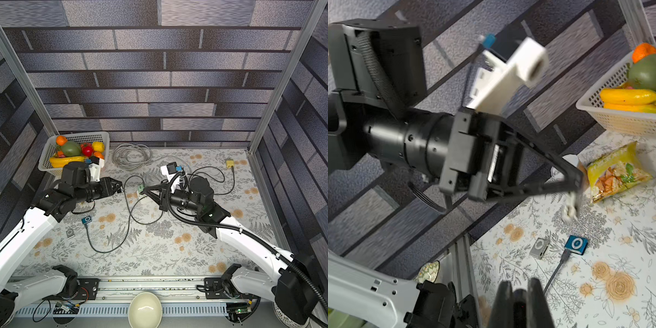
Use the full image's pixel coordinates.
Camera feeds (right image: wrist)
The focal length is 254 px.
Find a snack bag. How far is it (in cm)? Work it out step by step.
Location: (618, 172)
Opposite edges: (606, 154), (623, 192)
Span in pixels = sqrt((623 - 606)^2 + (192 - 154)^2) = 42 px
True span ≈ 8.8 cm
Depth = focal length * true span / span in pixels = 254 * 8.8 / 42 = 53.2 cm
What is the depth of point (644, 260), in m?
0.406
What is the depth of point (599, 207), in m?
0.539
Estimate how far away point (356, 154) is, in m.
0.242
